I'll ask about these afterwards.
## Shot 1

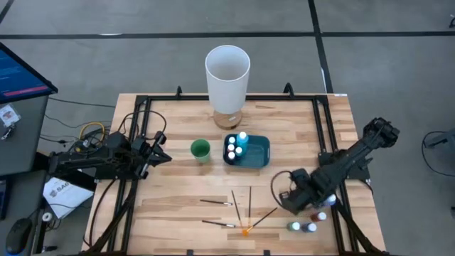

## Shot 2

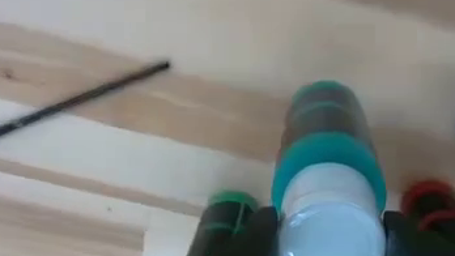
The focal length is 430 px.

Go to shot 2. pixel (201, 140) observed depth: 0.229 m
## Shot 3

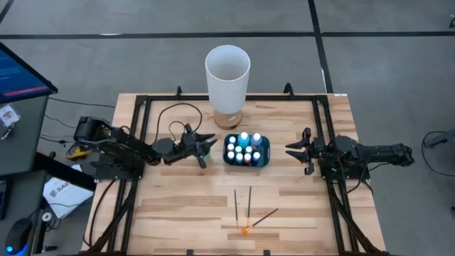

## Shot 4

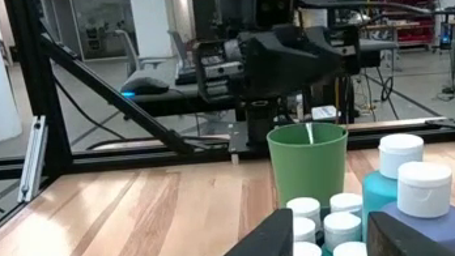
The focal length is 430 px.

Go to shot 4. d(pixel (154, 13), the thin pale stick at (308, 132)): 4.531 m
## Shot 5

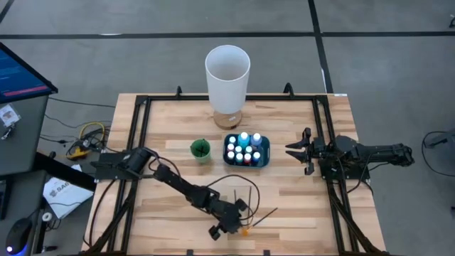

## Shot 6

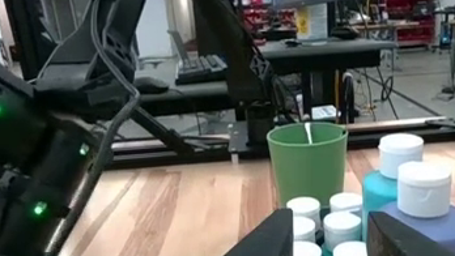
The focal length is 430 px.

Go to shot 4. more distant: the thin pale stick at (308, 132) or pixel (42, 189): pixel (42, 189)
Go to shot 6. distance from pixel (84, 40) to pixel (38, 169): 0.138 m
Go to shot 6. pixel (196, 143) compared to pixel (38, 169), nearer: pixel (38, 169)
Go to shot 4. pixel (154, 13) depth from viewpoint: 4.759 m
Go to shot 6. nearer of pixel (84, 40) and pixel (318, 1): pixel (84, 40)
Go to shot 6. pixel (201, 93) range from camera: 1.117 m
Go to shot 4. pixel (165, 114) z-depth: 1.123 m
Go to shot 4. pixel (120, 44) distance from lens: 4.764 m
